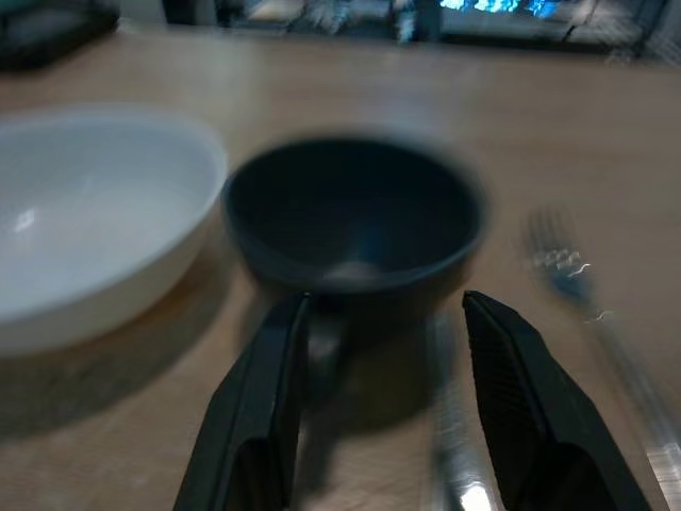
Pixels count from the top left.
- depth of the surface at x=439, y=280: 5in
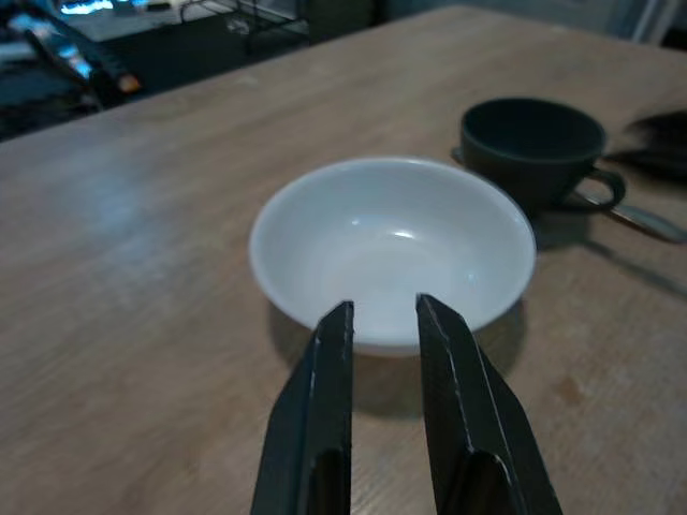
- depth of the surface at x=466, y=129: 12in
